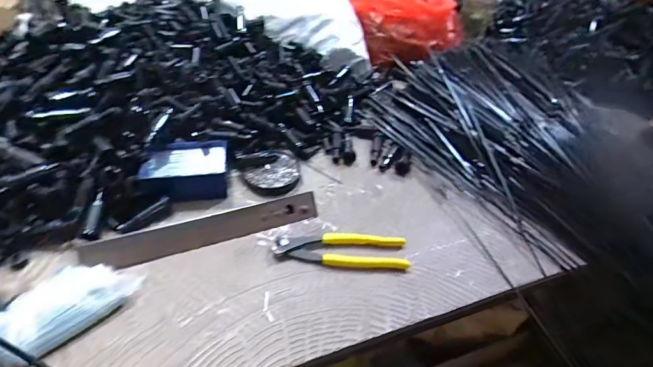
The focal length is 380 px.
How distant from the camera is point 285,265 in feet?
1.473

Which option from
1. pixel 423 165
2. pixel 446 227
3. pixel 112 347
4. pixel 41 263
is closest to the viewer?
pixel 112 347

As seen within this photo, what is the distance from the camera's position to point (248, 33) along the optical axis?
67.1 cm

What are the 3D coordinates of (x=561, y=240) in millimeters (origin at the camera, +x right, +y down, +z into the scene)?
(329, 80, 527)

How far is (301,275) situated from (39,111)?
1.339 feet

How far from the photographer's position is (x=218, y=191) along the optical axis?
1.716ft

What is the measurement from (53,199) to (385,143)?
0.483 metres

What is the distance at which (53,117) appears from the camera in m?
0.496

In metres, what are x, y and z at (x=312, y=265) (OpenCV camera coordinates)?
(-0.017, 0.099, 0.455)

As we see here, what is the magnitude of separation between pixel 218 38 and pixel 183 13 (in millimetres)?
67

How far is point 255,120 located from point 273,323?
0.318 metres

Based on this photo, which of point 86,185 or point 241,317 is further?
point 86,185

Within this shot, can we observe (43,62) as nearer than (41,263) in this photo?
No

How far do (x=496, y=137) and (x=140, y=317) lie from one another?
1.839 ft

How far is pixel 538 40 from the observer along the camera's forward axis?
0.968m

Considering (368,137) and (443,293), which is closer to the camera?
(443,293)

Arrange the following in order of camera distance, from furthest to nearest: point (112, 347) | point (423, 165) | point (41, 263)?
1. point (423, 165)
2. point (41, 263)
3. point (112, 347)

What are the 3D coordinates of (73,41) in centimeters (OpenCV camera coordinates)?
(-37.4, -21.1, 55.9)

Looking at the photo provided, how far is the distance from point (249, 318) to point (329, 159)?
29.2 cm

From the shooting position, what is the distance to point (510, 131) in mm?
617

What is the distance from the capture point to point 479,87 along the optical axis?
0.672 meters

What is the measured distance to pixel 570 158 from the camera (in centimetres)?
57.5

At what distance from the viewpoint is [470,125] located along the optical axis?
0.623 metres
